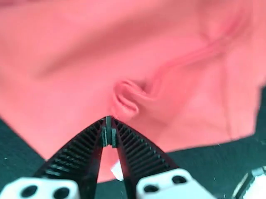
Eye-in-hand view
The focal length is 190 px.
Calculate the distance from the point at x=124, y=137 to the point at x=131, y=79. Answer in millimetres. Answer: roughly 58 mm
The point at x=133, y=166 is how far from the camera? Answer in millimetres. Answer: roughly 90 mm
delta depth the point at x=109, y=135 vs the point at x=161, y=168? Answer in millimetres. Answer: roughly 42 mm
From the camera, how far is the point at x=131, y=79? Answer in millimetres. Answer: roughly 158 mm
How far from the camera would you say the point at x=52, y=164 is? Answer in millimetres. Answer: roughly 87 mm
Find the depth of the point at x=124, y=137. Answer in millimetres. Answer: roughly 116 mm
Range to the point at x=186, y=179? Answer in millimetres. Answer: roughly 78 mm
